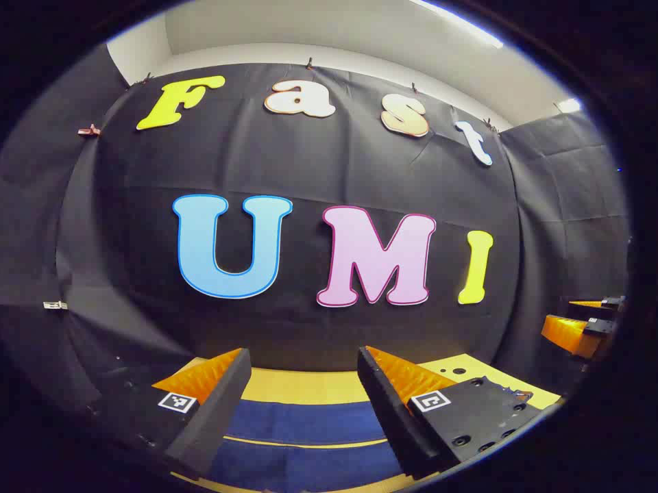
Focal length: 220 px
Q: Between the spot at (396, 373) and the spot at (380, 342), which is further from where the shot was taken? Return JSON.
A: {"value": "spot at (380, 342)"}
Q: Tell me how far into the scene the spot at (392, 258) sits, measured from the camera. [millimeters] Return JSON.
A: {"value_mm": 707}
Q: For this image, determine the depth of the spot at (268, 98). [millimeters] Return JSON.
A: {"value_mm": 662}
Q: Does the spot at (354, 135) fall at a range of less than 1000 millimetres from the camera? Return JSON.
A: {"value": true}
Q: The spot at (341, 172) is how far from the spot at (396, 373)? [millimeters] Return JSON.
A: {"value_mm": 713}
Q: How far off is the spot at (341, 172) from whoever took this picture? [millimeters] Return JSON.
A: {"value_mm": 708}
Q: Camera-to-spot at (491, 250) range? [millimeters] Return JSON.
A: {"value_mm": 807}
